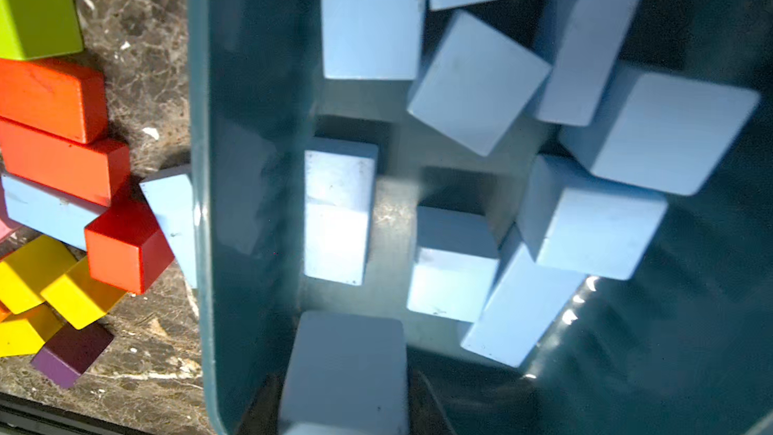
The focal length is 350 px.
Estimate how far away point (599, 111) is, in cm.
10.8
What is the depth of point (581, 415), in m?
0.154
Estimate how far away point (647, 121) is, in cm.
9.9
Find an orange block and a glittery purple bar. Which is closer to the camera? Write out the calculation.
Orange block: pixel (46, 93), depth ≈ 15.7 cm
Glittery purple bar: pixel (74, 348), depth ≈ 23.1 cm
Comparison: 15.7 < 23.1
Answer: orange block
